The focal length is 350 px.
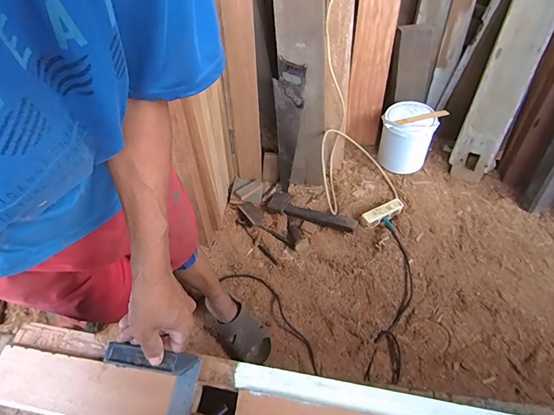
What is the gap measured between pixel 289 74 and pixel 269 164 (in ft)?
1.093

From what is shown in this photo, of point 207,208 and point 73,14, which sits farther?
point 207,208

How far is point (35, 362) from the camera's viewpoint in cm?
47.0

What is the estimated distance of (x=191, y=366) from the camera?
1.486ft

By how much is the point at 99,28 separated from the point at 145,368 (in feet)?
1.312

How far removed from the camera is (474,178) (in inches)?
51.40

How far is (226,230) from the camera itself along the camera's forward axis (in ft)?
4.019

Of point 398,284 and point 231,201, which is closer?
point 398,284

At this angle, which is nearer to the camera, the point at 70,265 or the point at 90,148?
the point at 90,148

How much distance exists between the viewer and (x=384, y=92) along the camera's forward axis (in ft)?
4.138

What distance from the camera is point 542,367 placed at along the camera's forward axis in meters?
1.038

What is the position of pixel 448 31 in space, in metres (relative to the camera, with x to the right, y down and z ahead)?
(0.638, -0.655, 1.327)

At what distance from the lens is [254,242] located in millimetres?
1212

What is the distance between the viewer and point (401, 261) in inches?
45.18

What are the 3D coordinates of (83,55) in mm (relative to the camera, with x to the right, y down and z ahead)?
(-132, -104, 241)

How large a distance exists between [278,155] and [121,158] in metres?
0.907

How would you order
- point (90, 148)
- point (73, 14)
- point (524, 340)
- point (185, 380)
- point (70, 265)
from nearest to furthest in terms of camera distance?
point (73, 14) < point (90, 148) < point (185, 380) < point (70, 265) < point (524, 340)

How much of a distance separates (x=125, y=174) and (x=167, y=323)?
7.23 inches

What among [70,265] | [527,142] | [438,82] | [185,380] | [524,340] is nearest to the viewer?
[185,380]

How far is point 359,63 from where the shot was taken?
121.3 cm

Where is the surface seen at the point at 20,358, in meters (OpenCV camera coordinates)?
(-0.346, 0.203, 0.473)

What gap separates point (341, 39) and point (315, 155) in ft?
1.261

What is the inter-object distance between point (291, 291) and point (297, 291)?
0.020m
